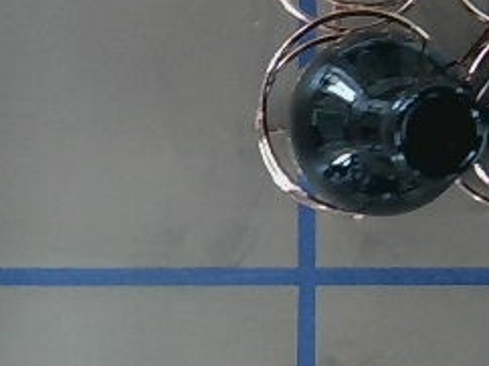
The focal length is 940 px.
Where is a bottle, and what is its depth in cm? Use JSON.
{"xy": [411, 132], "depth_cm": 26.3}
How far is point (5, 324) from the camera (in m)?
0.516
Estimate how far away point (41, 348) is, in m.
0.517
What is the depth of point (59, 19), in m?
0.511
